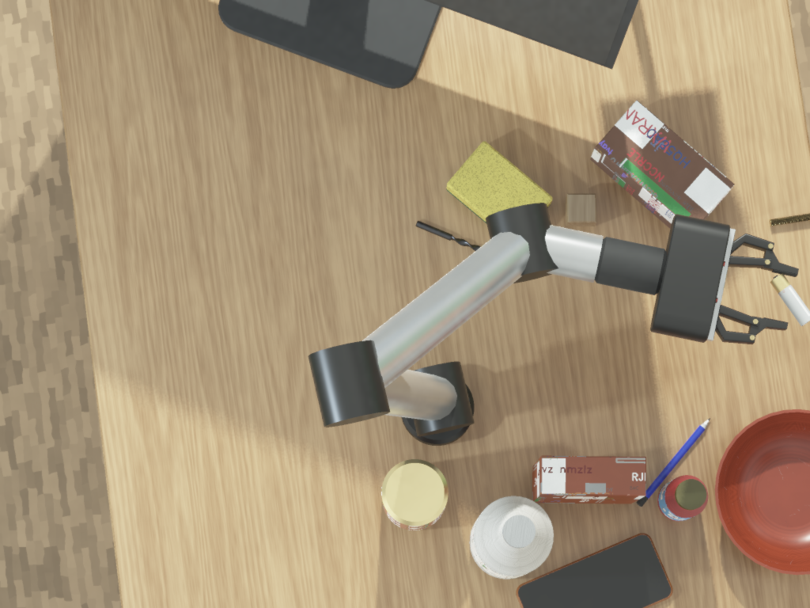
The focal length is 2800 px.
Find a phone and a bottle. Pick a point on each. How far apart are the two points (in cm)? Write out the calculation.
Phone: at (603, 579), depth ≈ 285.6 cm
Bottle: at (511, 537), depth ≈ 256.9 cm
Difference in the image plane ≈ 12.4 cm
Depth difference = 285.6 - 256.9 = 28.7 cm
Total distance = √(difference in the image plane² + depth difference²) = √(12.4² + 28.7²) = 31.3 cm
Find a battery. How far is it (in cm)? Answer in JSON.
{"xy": [791, 298], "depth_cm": 254.9}
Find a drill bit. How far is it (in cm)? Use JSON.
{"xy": [445, 235], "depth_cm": 289.8}
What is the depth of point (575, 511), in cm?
287.2
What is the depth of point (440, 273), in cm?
290.1
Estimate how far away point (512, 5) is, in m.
2.715
